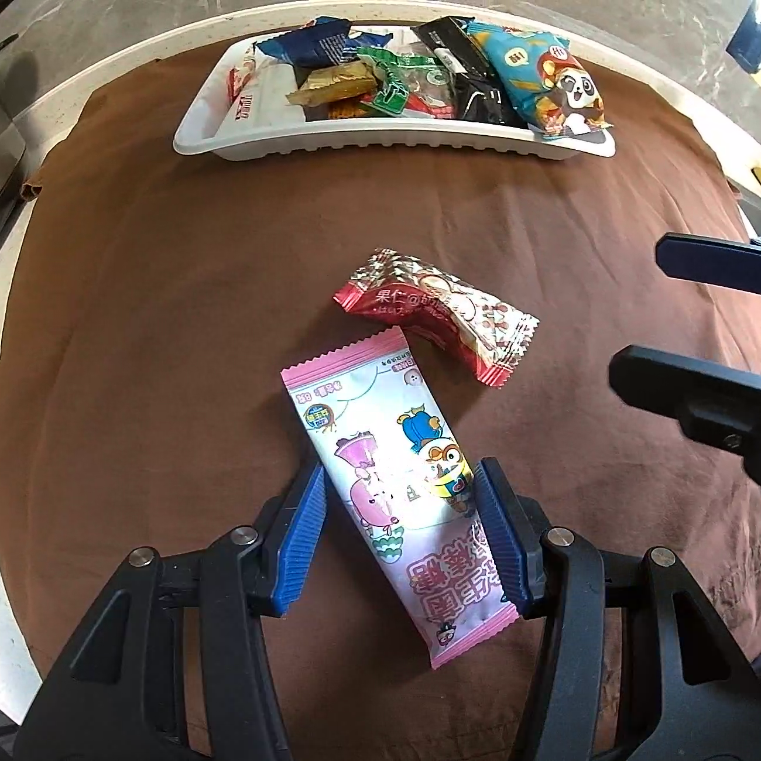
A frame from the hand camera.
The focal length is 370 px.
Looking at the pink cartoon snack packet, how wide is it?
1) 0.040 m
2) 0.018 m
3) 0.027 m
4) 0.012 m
1

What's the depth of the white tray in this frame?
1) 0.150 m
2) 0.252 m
1

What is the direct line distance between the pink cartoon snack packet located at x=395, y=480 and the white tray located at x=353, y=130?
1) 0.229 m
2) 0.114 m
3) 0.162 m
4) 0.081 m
3

